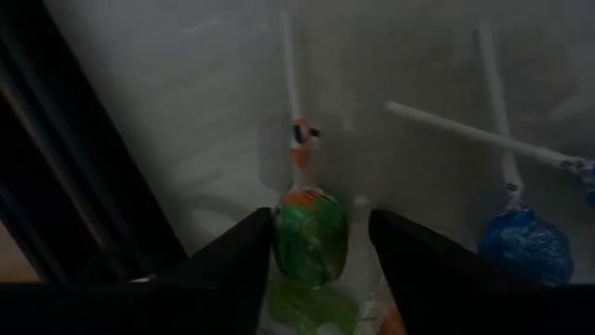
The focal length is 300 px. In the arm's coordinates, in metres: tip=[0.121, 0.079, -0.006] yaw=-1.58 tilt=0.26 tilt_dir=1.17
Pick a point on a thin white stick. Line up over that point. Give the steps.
Thin white stick: at (550, 157)
Where the gripper would land: (327, 222)
Gap right in the picture ≈ 0.064 m
Gap up in the picture ≈ 0.028 m
Picture right, in the arm's axes = (cos(yaw), sin(yaw)) = (cos(-1.58), sin(-1.58)) = (-0.009, -1.000)
Picture up, in the arm's axes = (-sin(yaw), cos(yaw)) = (1.000, -0.009)
Move = gap right × picture right + gap up × picture up = 0.064 × (-0.009, -1.000) + 0.028 × (1.000, -0.009) = (0.027, -0.064) m
Goal = tip + move = (0.121, 0.079) + (0.027, -0.064) = (0.148, 0.015) m
Distance to move = √(0.027² + (-0.064)²) = 0.069 m
Lined up already (within 0.02 m)? 0.069 ≥ 0.02, so no
